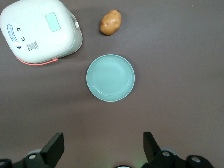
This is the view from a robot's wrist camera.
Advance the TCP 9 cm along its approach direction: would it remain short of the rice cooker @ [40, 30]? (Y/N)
Y.

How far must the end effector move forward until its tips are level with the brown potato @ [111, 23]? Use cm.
Approximately 34.9 cm.

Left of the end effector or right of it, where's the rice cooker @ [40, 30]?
Left.

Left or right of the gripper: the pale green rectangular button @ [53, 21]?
Left.

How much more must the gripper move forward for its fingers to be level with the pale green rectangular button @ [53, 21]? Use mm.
Approximately 221 mm.

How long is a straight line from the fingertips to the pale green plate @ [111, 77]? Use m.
Approximately 0.421 m.

